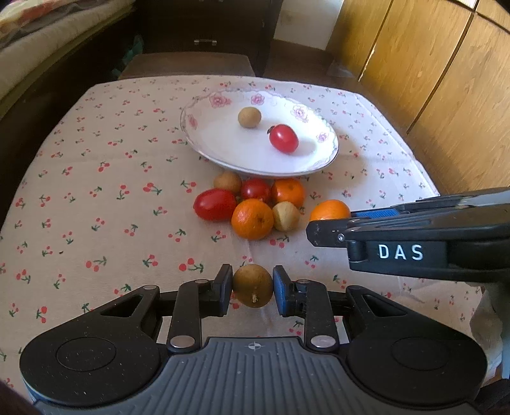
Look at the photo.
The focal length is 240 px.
Looking at the picture, what's the actual width of the small brown fruit located at (250, 116)? Tell me briefly. Close to 29 millimeters.
depth from camera for the cherry tomato
Tell me briefly. It's roughly 253 millimeters from the lens.
The brown round fruit located at (252, 282) or the small brown fruit located at (250, 116): which one is nearer the camera? Tell me briefly. Should be the brown round fruit.
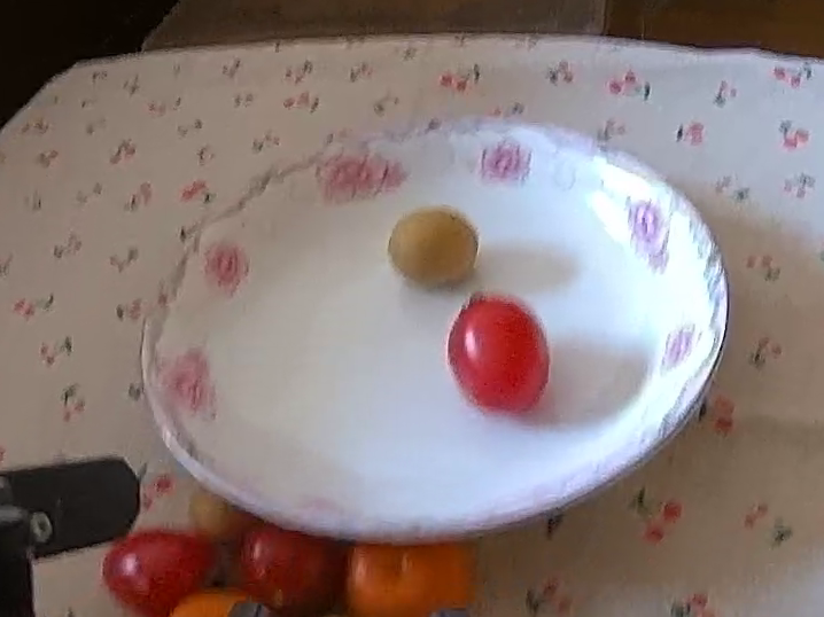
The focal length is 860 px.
Looking at the picture, what's the actual width of the brown round fruit? Tell me briefly. Close to 31 millimeters.
depth from camera for the red tomato
Tell me briefly. It's roughly 243 millimeters from the lens.
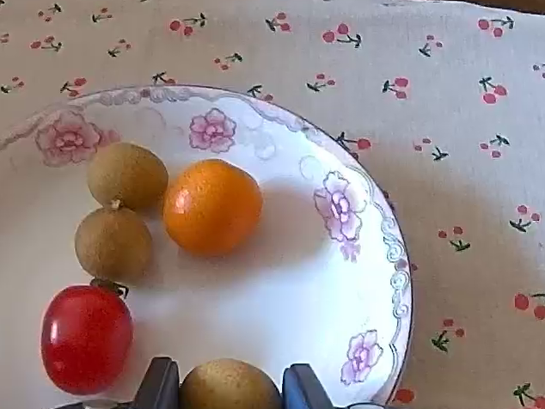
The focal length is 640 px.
Looking at the picture, what's the actual width of the small smooth orange citrus? Tell me briefly. Close to 35 millimeters.
depth from camera for the small smooth orange citrus
Tell me briefly. It's roughly 219 millimeters from the lens.
